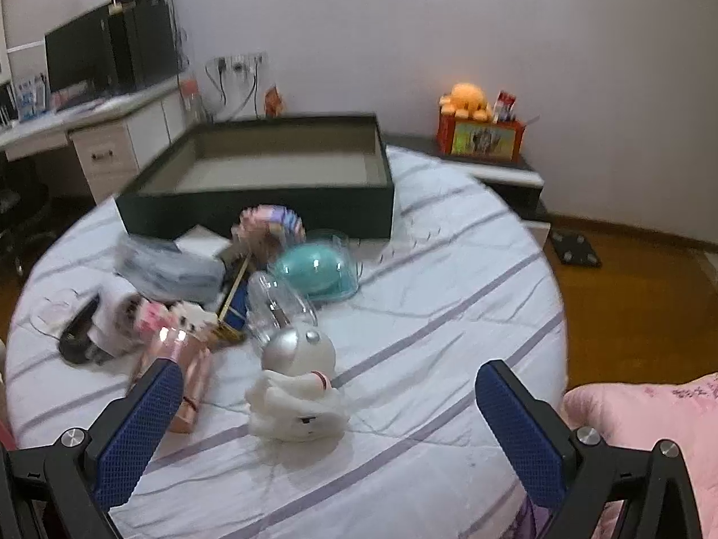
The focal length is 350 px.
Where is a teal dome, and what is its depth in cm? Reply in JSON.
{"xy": [317, 273], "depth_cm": 26.4}
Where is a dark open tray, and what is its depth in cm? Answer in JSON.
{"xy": [191, 208], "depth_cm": 31.3}
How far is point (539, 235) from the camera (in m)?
1.169
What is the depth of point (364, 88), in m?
1.343
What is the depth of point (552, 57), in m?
1.082
